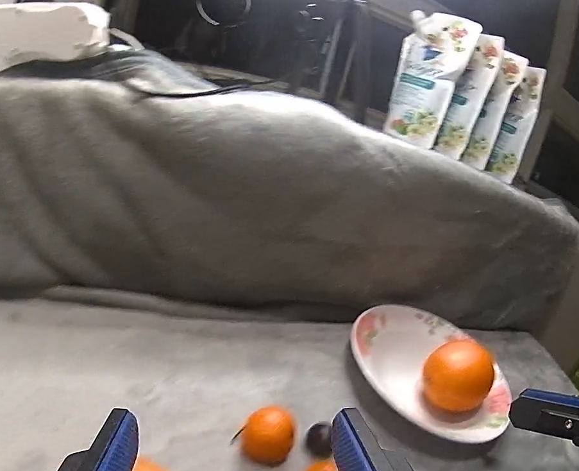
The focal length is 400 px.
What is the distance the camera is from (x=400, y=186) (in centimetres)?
35.3

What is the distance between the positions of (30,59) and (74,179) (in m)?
0.127

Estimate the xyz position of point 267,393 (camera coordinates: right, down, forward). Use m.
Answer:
(-0.016, 0.121, 0.286)

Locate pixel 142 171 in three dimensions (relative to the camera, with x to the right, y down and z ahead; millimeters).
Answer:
(-110, -52, 284)

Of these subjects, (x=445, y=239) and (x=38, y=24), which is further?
(x=445, y=239)

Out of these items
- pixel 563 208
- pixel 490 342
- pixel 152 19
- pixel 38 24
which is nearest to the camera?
pixel 38 24

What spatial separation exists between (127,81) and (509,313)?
0.539 metres

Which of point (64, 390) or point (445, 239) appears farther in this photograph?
point (445, 239)

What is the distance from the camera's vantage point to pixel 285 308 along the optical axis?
1.277 feet

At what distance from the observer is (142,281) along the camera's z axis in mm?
332

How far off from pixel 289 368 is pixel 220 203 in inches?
5.86

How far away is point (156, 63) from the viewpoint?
286 millimetres

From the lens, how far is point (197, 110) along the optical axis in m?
0.284

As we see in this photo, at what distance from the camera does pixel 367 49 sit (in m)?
0.416

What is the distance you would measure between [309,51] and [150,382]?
37.0 cm

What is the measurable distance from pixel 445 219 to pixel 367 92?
6.49 inches

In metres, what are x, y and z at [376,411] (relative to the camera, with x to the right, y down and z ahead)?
(0.077, 0.143, 0.302)

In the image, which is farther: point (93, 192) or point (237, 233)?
point (237, 233)

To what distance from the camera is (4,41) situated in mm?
253

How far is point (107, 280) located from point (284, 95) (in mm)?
227

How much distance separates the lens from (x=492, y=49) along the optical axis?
0.516 m

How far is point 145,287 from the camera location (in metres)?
0.338

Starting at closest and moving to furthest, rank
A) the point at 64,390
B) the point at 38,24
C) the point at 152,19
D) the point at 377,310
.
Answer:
the point at 64,390 → the point at 38,24 → the point at 377,310 → the point at 152,19
